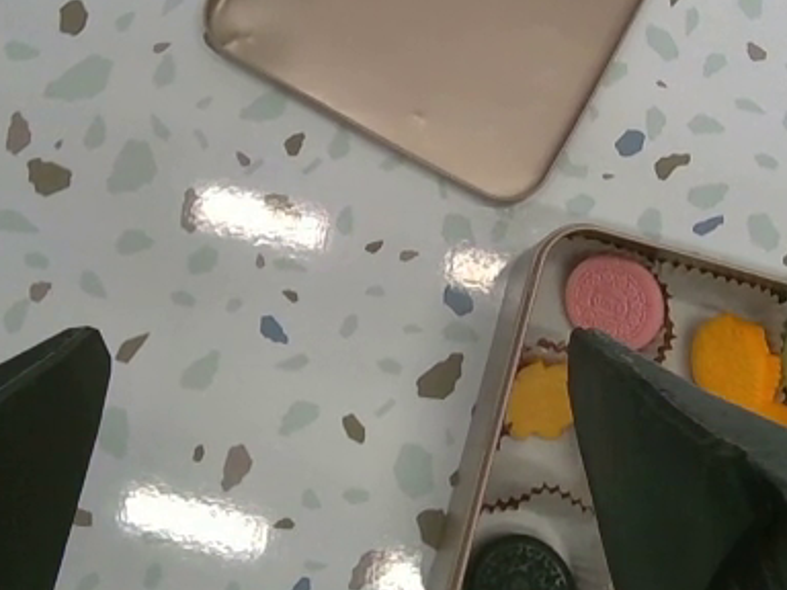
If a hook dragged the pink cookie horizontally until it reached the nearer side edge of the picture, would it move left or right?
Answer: right
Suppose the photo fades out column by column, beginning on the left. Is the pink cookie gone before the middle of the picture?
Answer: no
